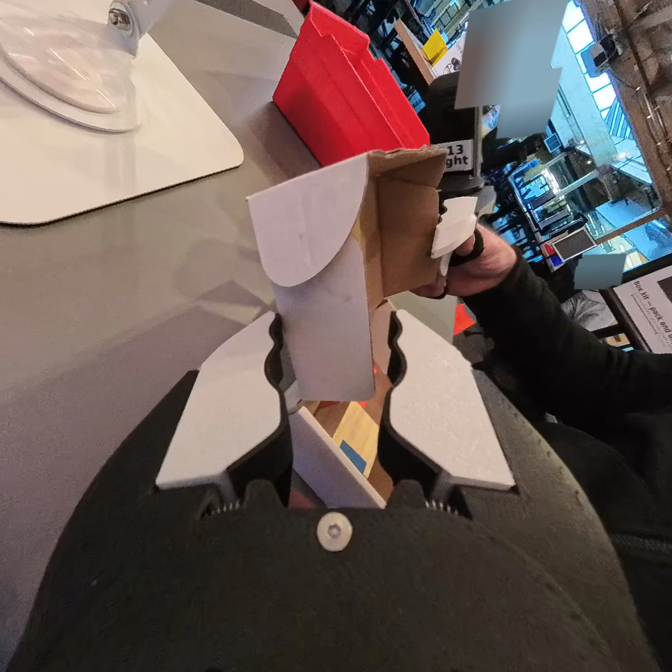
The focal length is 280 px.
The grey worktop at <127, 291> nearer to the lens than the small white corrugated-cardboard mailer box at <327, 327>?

nope

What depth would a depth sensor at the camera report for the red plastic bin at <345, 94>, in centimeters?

32.7

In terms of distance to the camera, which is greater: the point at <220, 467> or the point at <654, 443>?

point at <654, 443>

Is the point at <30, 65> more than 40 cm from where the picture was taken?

nope

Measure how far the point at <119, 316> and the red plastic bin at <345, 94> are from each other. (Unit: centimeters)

34.4

